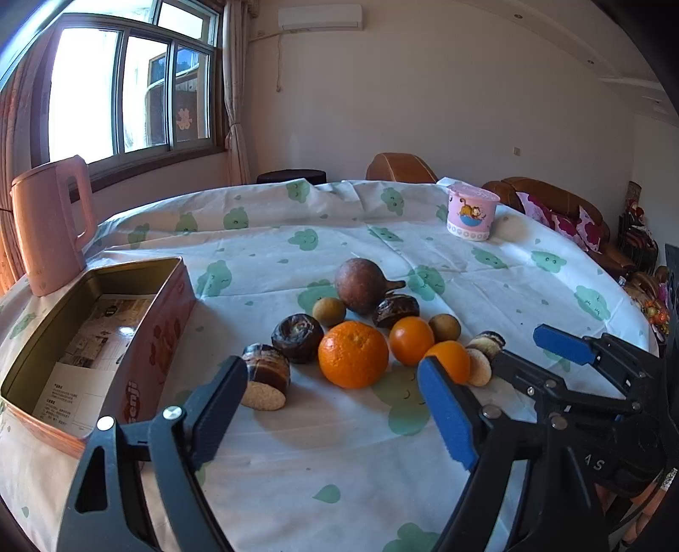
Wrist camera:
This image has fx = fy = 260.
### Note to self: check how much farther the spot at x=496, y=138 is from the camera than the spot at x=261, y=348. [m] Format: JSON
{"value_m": 1.75}

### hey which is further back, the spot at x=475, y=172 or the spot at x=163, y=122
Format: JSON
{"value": "spot at x=475, y=172"}

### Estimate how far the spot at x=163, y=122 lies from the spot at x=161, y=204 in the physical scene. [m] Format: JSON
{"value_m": 1.57}

